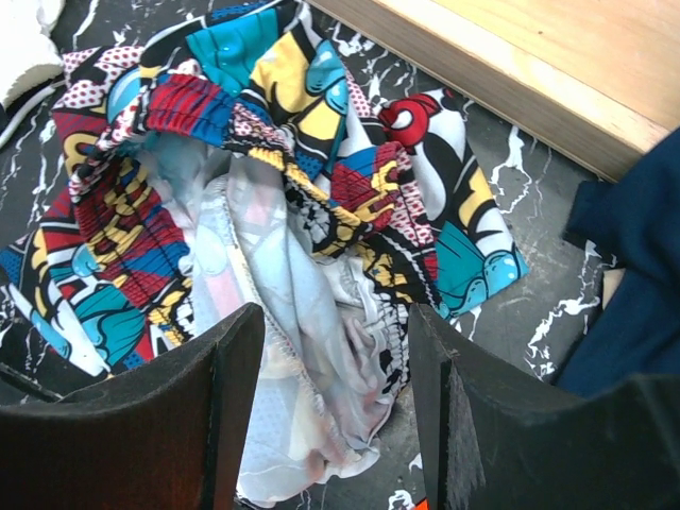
Prompt: Please estimate the fingertips' distance from the printed fabric at [268, 196].
[A] 18.4cm
[B] 8.7cm
Response: B

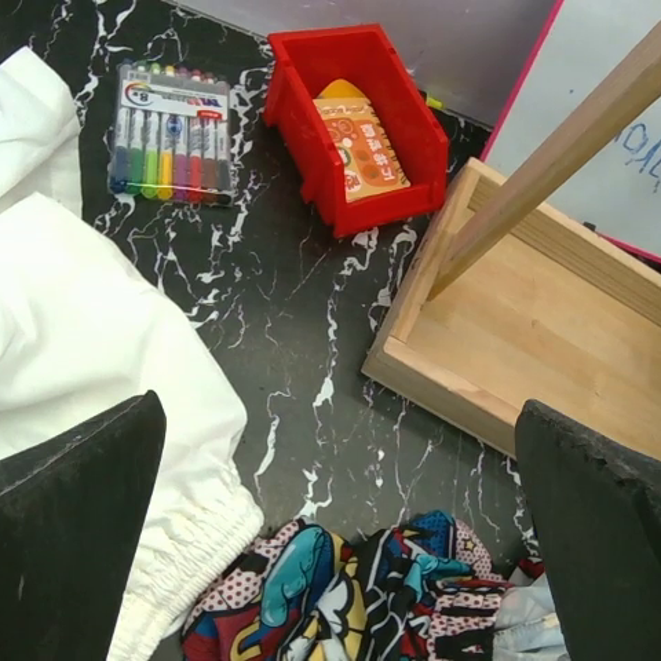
Prompt: Please estimate the fingertips' distance from the printed fabric at [393, 595].
[A] 27.7cm
[B] 16.9cm
Response: A

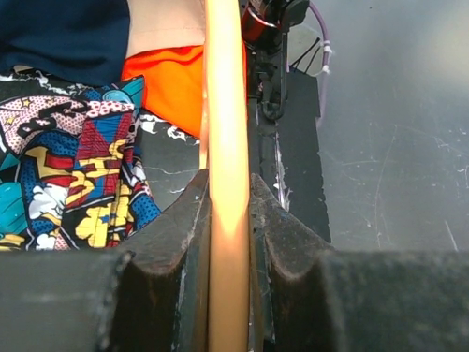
Prompt: Please estimate the fingertips' distance from the printed fabric at [29, 183].
[A] 26.5cm
[B] 14.7cm
[C] 48.0cm
[D] 8.1cm
Response: A

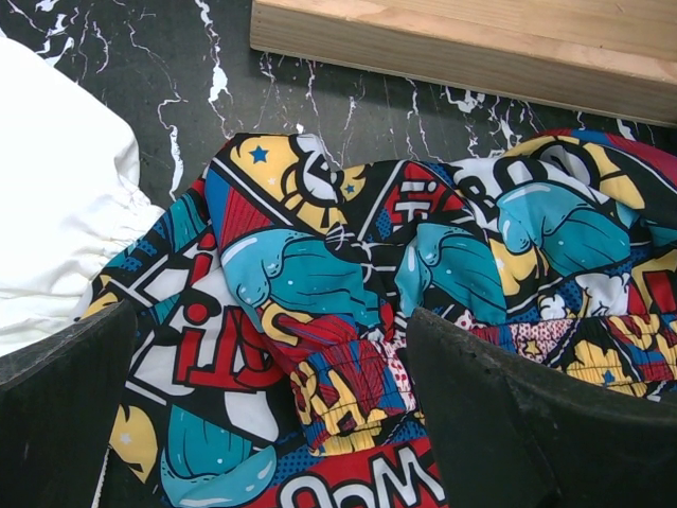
Prompt: Please estimate the fingertips' distance from the printed fabric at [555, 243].
[A] 16.2cm
[B] 23.7cm
Response: B

